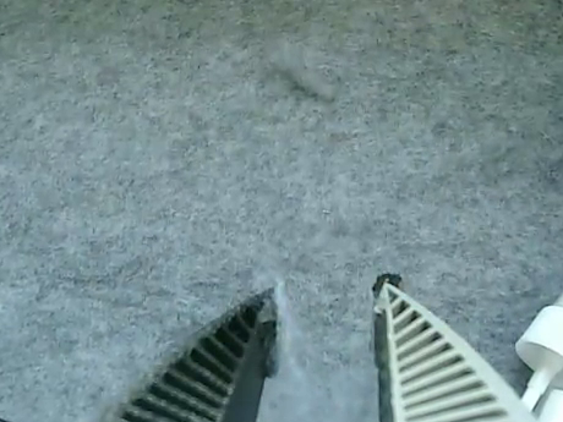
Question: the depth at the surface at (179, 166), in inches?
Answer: 9.6 inches

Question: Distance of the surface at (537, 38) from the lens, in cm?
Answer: 25.5 centimeters

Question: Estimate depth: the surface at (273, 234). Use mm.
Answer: 223 millimeters

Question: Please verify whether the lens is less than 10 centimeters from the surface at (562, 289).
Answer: Nope

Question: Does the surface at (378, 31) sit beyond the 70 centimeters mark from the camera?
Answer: Nope

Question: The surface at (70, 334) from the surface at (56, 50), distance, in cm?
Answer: 15.5 centimeters

